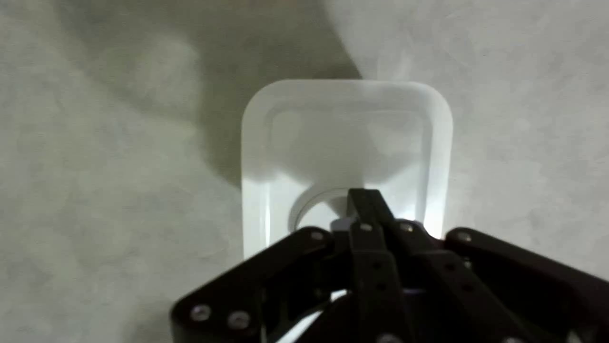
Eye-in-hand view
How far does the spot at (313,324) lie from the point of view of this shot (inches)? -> I'd say 3.4 inches.
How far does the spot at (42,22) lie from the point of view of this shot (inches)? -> I'd say 12.6 inches.
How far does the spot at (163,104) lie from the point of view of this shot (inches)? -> I'd say 13.3 inches.
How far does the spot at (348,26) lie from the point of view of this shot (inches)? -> I'd say 12.5 inches.
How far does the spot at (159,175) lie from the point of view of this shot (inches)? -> I'd say 14.0 inches.
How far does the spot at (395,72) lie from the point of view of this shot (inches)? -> I'd say 12.8 inches.
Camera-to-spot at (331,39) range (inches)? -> Close to 12.6 inches.
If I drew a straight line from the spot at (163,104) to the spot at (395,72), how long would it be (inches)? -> They're about 8.8 inches apart.
